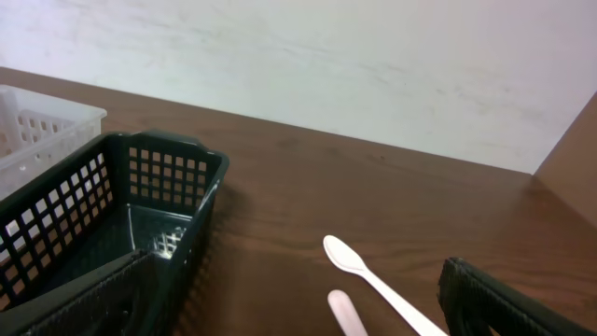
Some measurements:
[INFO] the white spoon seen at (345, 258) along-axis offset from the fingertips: 19 centimeters
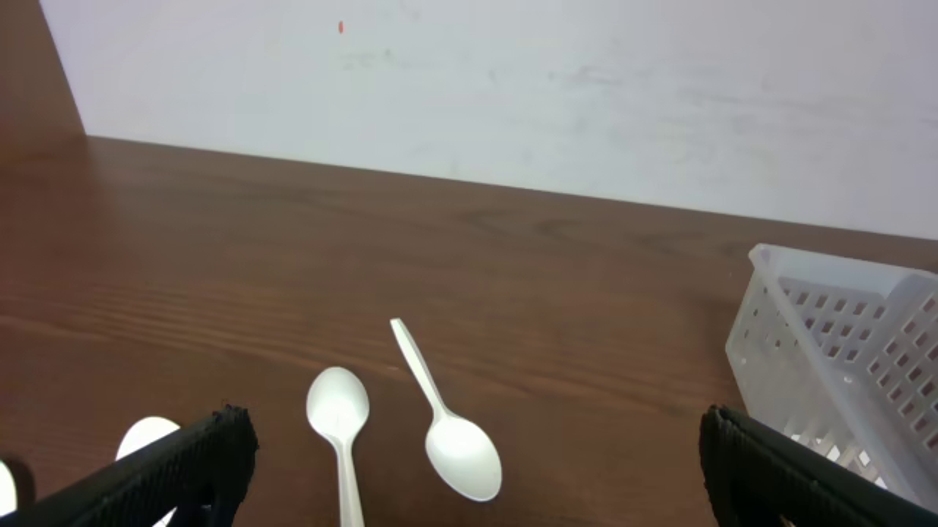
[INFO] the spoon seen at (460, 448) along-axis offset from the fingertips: 12 centimeters
